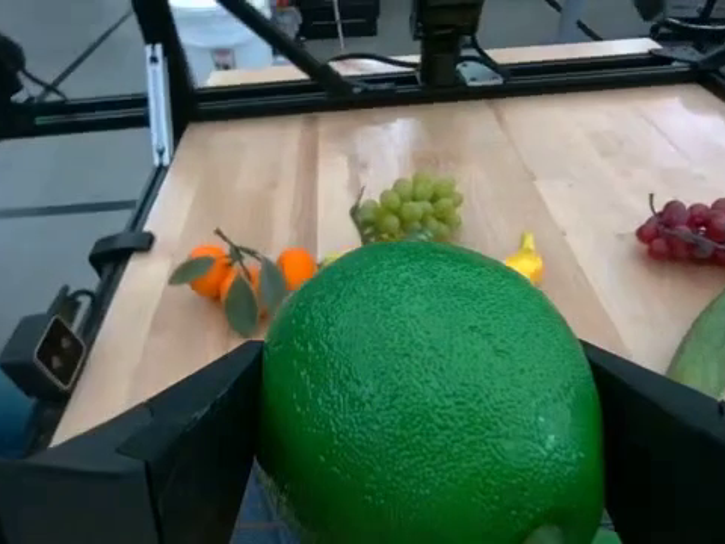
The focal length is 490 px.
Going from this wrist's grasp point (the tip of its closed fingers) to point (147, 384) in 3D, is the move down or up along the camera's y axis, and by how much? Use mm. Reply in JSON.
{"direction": "down", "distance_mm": 65}

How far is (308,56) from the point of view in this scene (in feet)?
2.069

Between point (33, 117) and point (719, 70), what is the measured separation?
94.6 centimetres

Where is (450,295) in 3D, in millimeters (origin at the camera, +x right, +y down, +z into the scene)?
(14, 4, 80)

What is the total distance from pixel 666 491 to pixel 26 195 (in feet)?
8.334

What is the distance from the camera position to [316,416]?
2.93 inches

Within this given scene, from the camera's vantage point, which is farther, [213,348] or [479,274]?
[213,348]

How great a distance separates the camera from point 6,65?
620 millimetres

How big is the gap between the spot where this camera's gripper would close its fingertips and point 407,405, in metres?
0.038

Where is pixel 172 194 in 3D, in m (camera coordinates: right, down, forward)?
(-0.214, -0.088, 0.550)

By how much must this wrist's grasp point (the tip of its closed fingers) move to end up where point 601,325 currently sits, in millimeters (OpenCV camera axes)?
(177, 23, 271)

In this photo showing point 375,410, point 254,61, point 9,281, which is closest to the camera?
point 375,410

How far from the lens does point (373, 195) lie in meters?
0.525

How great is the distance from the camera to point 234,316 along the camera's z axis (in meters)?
0.381

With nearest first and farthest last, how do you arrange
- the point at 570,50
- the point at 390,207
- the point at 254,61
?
the point at 390,207 → the point at 570,50 → the point at 254,61

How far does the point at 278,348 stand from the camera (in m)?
0.086

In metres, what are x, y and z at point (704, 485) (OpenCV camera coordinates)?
(0.046, 0.029, 0.065)

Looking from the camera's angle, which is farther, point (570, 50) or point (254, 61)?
point (254, 61)

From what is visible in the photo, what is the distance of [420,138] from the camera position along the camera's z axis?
60.8cm

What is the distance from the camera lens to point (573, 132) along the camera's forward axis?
599 millimetres

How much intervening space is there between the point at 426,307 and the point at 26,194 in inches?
99.36

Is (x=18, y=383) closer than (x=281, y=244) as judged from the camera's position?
Yes

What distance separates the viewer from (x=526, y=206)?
0.497 m

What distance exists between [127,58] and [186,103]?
9.503 feet

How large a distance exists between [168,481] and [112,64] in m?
3.512

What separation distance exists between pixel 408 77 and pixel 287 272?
16.91 inches

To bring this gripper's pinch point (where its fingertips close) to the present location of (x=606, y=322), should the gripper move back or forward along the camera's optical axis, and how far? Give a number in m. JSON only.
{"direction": "forward", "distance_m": 0.272}
